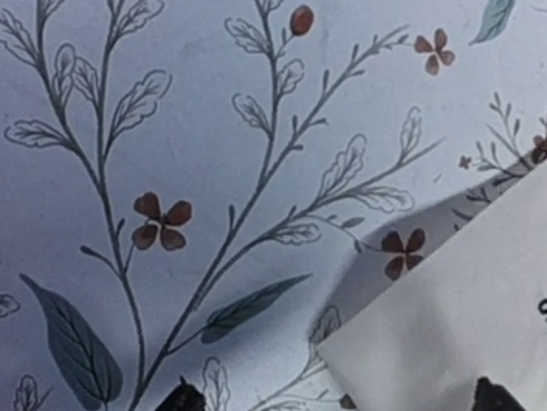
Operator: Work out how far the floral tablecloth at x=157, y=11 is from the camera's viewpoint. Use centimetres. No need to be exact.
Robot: From where the picture was taken, the floral tablecloth at x=157, y=11 is about 11 centimetres away.
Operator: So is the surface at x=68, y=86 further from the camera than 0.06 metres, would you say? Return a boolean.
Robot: True
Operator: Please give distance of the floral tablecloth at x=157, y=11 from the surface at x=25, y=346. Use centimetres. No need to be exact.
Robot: Measured in 3D, the distance from the floral tablecloth at x=157, y=11 to the surface at x=25, y=346 is 8 centimetres.
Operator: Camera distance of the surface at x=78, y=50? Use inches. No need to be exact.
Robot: Measured from the camera, the surface at x=78, y=50 is 4 inches away.
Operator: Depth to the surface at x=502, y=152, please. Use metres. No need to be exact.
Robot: The surface at x=502, y=152 sits 0.14 metres from the camera.
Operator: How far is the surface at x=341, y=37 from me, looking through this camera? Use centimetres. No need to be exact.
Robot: From where the picture was taken, the surface at x=341, y=37 is about 12 centimetres away.
